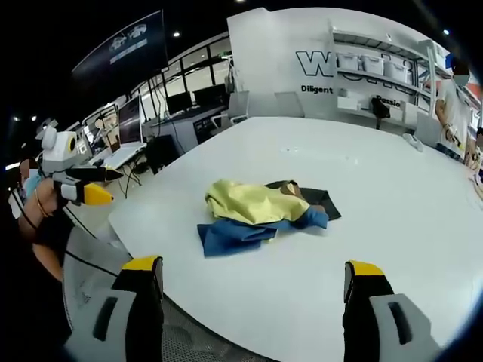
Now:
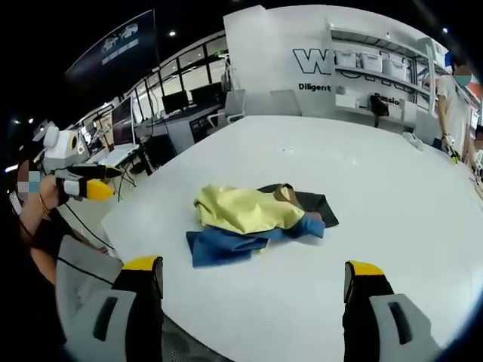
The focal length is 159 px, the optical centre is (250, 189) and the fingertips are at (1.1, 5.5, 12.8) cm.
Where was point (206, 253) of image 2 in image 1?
[217, 244]
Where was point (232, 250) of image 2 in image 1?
[242, 240]
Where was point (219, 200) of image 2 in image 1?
[230, 193]
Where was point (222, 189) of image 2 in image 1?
[233, 183]
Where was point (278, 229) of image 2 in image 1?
[286, 221]
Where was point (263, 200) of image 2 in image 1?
[271, 194]
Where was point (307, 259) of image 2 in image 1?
[312, 251]
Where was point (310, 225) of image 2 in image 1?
[315, 217]
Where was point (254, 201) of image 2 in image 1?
[263, 195]
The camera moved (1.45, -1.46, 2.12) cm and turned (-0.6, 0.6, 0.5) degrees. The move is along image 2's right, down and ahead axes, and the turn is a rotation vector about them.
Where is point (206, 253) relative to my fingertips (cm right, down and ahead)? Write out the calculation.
Same point in image 1: (217, 244)
Lens distortion: too large to triangulate
Depth by eye ≈ 25.8 cm
Right of the camera ≈ -7.8 cm
Down from the camera ≈ 11.5 cm
From the fingertips = (right, down, depth) - fingertips = (-7.8, 11.5, 25.8) - (1.1, 5.5, 12.8) = (-8.9, 6.0, 13.0) cm
Between the fingers? no
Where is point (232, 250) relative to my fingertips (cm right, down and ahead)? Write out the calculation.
Same point in image 1: (242, 240)
Lens distortion: too large to triangulate
Depth by eye ≈ 25.7 cm
Right of the camera ≈ -3.0 cm
Down from the camera ≈ 10.6 cm
From the fingertips = (right, down, depth) - fingertips = (-3.0, 10.6, 25.7) - (1.1, 5.5, 12.8) = (-4.1, 5.1, 12.9) cm
Between the fingers? no
